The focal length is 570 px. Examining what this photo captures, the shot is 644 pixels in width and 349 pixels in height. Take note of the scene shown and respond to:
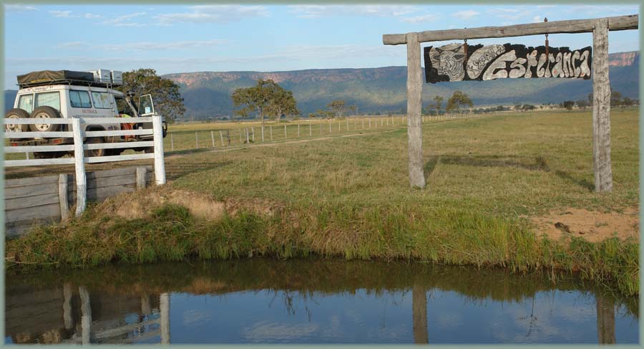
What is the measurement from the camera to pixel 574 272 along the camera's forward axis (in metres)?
8.59

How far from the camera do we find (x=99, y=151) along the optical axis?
16.6m

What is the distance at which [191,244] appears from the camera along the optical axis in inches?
394

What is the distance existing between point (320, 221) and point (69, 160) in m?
4.99

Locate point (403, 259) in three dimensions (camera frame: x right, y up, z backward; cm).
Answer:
(137, -143, -952)

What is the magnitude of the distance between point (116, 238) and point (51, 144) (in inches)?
265

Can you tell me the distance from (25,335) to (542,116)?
80433mm

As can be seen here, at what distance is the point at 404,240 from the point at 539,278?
2166 mm

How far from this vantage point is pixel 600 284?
821 cm

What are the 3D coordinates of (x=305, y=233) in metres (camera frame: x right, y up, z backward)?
(-0.28, -1.03, -9.87)

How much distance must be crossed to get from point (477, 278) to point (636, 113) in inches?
2704

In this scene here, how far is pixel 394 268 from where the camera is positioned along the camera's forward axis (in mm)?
9250

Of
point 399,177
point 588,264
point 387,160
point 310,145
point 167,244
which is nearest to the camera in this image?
point 588,264

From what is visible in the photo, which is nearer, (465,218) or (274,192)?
(465,218)

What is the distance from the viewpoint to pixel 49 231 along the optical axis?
1008cm

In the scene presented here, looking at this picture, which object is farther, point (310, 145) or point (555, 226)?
point (310, 145)

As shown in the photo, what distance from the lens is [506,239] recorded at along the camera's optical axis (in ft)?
29.4

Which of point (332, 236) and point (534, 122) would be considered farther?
point (534, 122)

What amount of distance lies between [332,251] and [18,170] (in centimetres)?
855

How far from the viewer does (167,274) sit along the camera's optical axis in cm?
936

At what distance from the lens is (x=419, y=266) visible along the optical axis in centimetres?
927

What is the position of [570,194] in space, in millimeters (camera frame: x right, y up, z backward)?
(4920, -396, -11258)

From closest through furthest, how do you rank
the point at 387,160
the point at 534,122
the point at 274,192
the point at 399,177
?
the point at 274,192 < the point at 399,177 < the point at 387,160 < the point at 534,122
